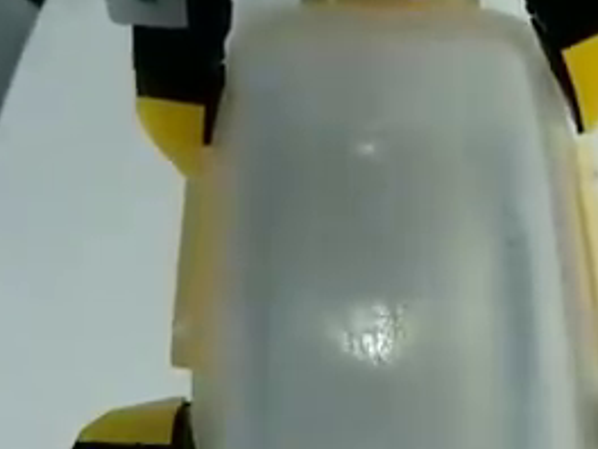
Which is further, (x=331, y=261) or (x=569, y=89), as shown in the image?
(x=331, y=261)

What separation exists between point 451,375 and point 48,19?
12.12 inches

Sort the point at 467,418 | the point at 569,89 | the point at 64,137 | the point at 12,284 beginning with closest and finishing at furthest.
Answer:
the point at 569,89 < the point at 467,418 < the point at 12,284 < the point at 64,137

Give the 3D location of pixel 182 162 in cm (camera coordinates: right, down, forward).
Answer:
(-4.1, -2.1, 16.3)

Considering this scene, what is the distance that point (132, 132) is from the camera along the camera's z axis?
22.7cm

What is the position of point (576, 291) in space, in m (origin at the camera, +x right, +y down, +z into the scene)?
(0.095, 0.026, 0.147)

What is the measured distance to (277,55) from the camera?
0.614 feet

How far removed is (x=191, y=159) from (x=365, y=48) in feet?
0.274

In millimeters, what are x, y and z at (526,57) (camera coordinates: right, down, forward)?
(91, -67, 170)

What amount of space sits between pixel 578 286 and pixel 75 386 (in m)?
0.210

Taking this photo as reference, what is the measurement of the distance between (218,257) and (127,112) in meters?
0.108

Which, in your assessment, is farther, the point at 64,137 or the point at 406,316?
the point at 64,137

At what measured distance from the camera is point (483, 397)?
0.146 meters

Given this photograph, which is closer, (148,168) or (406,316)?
(406,316)

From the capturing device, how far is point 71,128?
23.4 centimetres

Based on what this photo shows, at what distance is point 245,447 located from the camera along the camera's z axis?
15.0 cm

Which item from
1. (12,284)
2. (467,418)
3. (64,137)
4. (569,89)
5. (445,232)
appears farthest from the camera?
(64,137)

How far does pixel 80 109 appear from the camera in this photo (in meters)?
0.237

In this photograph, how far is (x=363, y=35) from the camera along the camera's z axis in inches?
7.28

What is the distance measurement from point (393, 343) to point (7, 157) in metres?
0.225

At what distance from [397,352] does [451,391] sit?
23 mm

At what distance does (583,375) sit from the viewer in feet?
0.449

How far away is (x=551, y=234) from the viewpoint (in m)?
0.156
